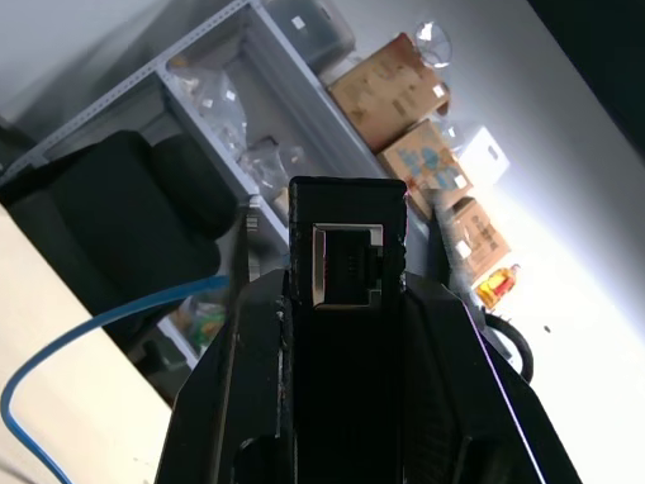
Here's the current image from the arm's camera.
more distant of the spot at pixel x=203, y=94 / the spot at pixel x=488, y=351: spot at pixel x=203, y=94
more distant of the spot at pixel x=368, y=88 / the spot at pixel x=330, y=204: spot at pixel x=368, y=88
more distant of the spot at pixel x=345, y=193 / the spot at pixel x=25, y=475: spot at pixel x=25, y=475
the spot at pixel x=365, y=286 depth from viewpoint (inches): 3.5
